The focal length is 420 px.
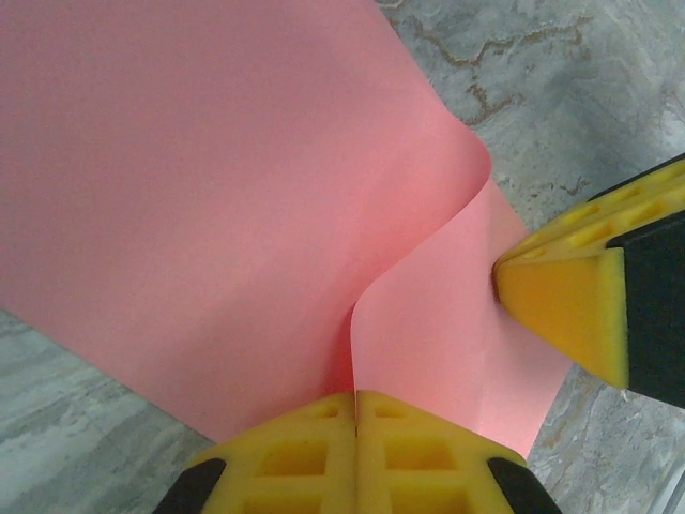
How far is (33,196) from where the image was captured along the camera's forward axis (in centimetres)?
7.0

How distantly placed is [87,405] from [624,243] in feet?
0.364

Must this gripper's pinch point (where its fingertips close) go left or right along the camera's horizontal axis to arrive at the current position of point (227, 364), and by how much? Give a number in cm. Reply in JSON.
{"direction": "left", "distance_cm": 2.7}

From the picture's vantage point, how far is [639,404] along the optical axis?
0.582 ft

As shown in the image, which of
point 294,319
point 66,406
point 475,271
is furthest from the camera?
point 475,271

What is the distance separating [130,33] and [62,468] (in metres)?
0.080

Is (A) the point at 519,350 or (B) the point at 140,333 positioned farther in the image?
(A) the point at 519,350

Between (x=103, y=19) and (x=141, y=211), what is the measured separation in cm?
3.4

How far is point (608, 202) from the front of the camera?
119 mm

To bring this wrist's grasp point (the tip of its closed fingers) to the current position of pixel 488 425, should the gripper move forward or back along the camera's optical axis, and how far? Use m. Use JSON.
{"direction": "forward", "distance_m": 0.037}

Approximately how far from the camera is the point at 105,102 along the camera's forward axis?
74 millimetres

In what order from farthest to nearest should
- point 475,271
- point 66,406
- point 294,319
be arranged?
point 475,271
point 294,319
point 66,406

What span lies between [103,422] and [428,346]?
0.076 m

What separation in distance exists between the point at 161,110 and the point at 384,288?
0.063 metres

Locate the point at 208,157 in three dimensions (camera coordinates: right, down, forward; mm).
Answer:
(-28, -20, 84)

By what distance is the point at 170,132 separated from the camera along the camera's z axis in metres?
0.080

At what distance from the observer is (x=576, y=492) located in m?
0.158

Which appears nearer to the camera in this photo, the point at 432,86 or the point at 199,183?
the point at 199,183

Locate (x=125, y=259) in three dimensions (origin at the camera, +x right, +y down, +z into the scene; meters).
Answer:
(-0.041, 0.000, 0.078)

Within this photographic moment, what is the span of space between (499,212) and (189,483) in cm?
10.6

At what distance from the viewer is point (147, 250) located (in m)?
0.079

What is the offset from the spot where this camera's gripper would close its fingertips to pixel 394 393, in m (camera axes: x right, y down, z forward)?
(0.011, -0.001, 0.013)

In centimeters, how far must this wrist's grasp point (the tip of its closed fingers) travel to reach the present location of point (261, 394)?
2.1

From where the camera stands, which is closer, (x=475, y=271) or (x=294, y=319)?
(x=294, y=319)

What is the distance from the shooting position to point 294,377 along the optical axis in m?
0.097

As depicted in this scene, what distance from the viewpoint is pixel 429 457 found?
72 millimetres

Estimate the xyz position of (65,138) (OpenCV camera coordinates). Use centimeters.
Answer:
(-4.9, -2.1, 7.2)
